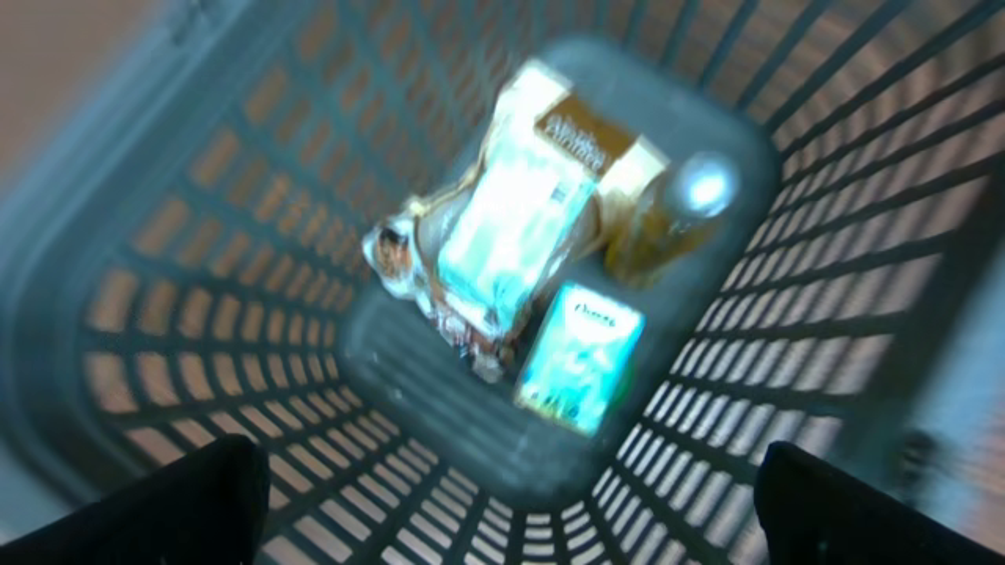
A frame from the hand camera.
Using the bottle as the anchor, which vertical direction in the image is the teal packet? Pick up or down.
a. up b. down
b
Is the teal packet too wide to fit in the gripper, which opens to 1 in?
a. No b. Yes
b
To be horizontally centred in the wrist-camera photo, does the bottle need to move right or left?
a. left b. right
a
